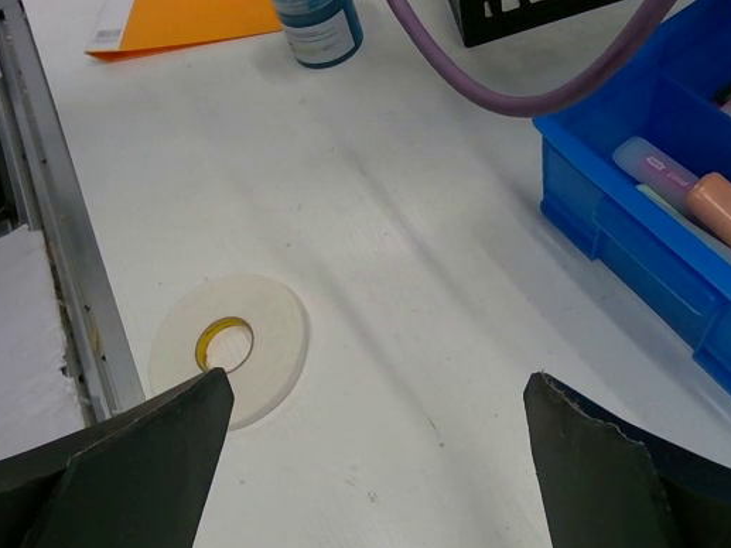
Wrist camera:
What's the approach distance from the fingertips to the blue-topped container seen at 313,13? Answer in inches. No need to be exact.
15

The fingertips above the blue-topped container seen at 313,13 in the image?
no

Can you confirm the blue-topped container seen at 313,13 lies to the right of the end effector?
no

